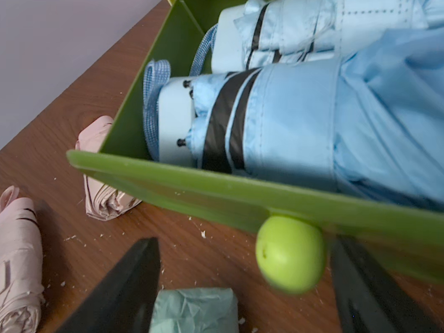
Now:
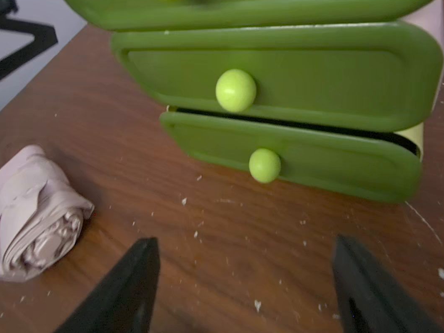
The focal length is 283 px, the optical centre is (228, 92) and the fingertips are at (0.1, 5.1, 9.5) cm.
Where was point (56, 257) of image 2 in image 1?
[130, 206]
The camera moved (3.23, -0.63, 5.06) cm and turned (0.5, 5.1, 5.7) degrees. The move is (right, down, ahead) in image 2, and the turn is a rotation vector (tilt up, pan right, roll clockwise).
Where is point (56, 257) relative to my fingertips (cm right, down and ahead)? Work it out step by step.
Same point in image 1: (130, 206)
Lens distortion: small
With the camera's turn undone = (130, 206) rotated by (-0.5, -5.1, -5.7) degrees = (113, 224)
Parallax in x = 113 - 56 = 57 px
Pixels from centre = 113 - 228 = -115 px
Depth = (focal length * move right - pixels from centre * move ahead) / parallax = (283 * 3.23 - (-115) * 5.06) / 57 = (914.09 - (-581.9)) / 57 = 1495.99 / 57 = 26.2 cm
Right of the camera: about -16.0 cm
Down from the camera: about 14.2 cm
Offset = (right, down, depth) - fingertips = (-16.0, 14.2, 26.2) - (0.1, 5.1, 9.5) = (-16.1, 9.1, 16.7) cm
If I closed now, would that point be between the fingertips? no
